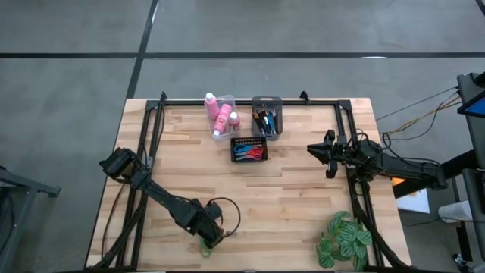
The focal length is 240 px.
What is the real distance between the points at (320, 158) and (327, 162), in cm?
3.2
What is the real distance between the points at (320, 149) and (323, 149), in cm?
1.3
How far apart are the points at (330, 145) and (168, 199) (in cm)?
58.1
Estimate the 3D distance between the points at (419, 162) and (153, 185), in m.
0.884
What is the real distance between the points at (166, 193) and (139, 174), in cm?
9.4
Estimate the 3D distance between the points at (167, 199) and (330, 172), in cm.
52.9
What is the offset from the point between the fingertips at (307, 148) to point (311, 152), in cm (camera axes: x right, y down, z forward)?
1.3, 1.3, -1.2
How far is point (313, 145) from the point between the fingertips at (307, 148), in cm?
2.3
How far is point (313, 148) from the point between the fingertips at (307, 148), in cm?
2.5
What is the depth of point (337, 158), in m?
0.854
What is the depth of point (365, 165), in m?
0.905
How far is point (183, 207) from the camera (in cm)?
70.7
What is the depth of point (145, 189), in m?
0.649
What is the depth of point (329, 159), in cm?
84.7
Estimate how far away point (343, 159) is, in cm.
85.4
